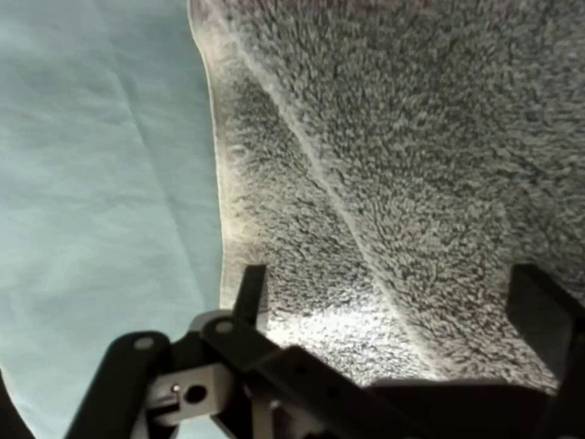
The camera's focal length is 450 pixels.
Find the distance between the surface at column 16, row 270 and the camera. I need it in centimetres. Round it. ~24 centimetres.
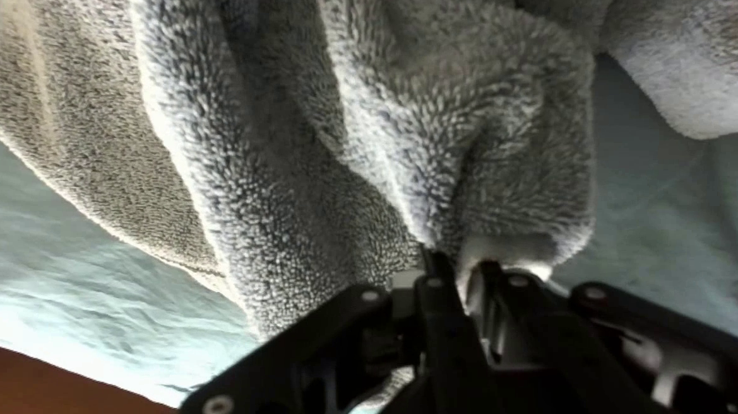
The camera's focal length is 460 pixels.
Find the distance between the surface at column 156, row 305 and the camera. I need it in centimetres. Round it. ~29 centimetres.
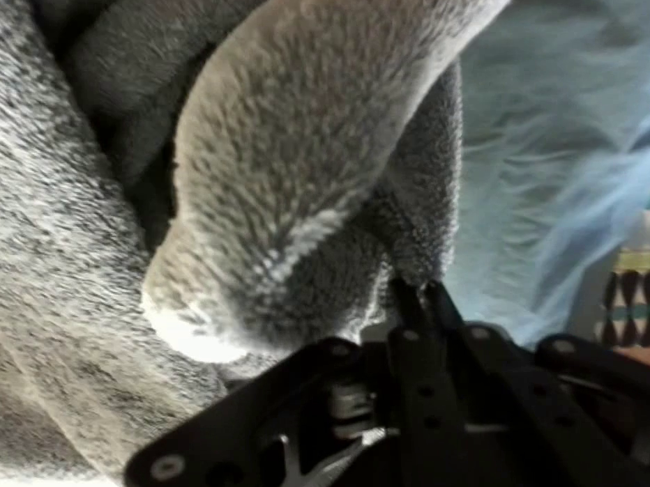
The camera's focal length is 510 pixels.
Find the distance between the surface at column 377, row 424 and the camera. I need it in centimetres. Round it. ~12 centimetres.
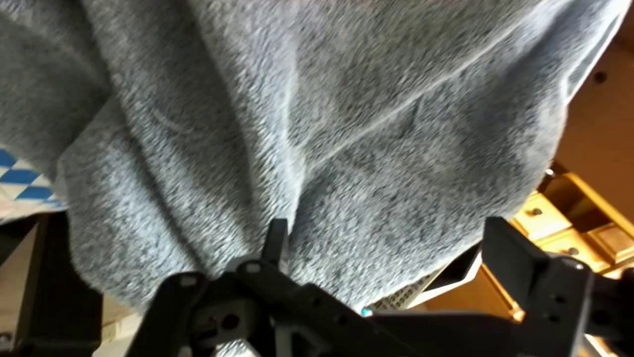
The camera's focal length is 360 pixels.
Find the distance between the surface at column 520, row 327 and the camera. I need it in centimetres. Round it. ~8 centimetres.
